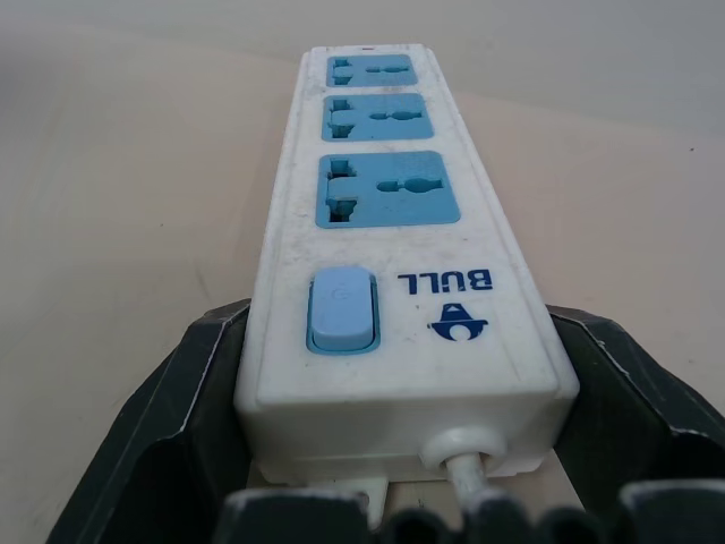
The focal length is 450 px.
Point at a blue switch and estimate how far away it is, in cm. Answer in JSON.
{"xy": [341, 309], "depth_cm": 7.5}
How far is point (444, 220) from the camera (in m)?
0.095
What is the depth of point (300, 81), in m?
0.155
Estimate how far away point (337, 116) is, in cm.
13.2
